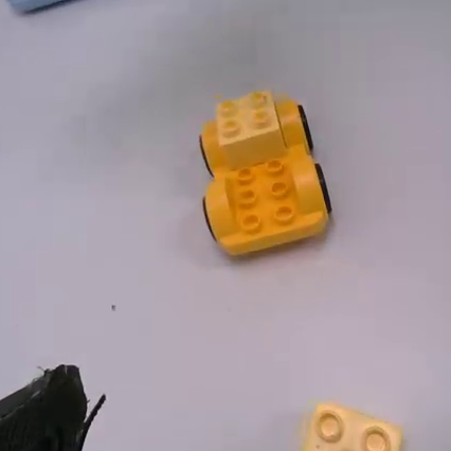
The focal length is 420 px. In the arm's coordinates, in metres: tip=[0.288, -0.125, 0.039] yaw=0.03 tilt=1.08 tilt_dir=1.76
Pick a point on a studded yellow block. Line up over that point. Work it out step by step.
Studded yellow block: at (352, 450)
Spot straight below the gripper: (330, 429)
Gap right in the image ≈ 0.007 m
Gap up in the image ≈ -0.006 m
Image right, in the arm's axes = (cos(yaw), sin(yaw)) = (cos(0.03), sin(0.03)) = (1.000, 0.030)
Image up, in the arm's axes = (-sin(yaw), cos(yaw)) = (-0.030, 1.000)
Move = gap right * image right + gap up * image up = 0.007 * (1.000, 0.030) + (-0.006) * (-0.030, 1.000) = (0.007, -0.006) m
New position = tip + move = (0.288, -0.125) + (0.007, -0.006) = (0.295, -0.131) m
Length of the move = sqrt(0.007^2 + (-0.006)^2) = 0.009 m
Already lined up (within 0.02 m)? 0.009 < 0.02, so yes
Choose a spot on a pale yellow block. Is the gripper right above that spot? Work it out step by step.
Pale yellow block: at (248, 125)
Spot straight below the gripper: (330, 429)
Gap right in the image ≈ -0.028 m
Gap up in the image ≈ 0.138 m
Image right, in the arm's axes = (cos(yaw), sin(yaw)) = (cos(0.03), sin(0.03)) = (1.000, 0.030)
Image up, in the arm's axes = (-sin(yaw), cos(yaw)) = (-0.030, 1.000)
Move = gap right * image right + gap up * image up = -0.028 * (1.000, 0.030) + 0.138 * (-0.030, 1.000) = (-0.032, 0.137) m
New position = tip + move = (0.288, -0.125) + (-0.032, 0.137) = (0.256, 0.012) m
Length of the move = sqrt((-0.032)^2 + 0.137^2) = 0.141 m
Lined up (within 0.02 m)? 0.141 >= 0.02, so no
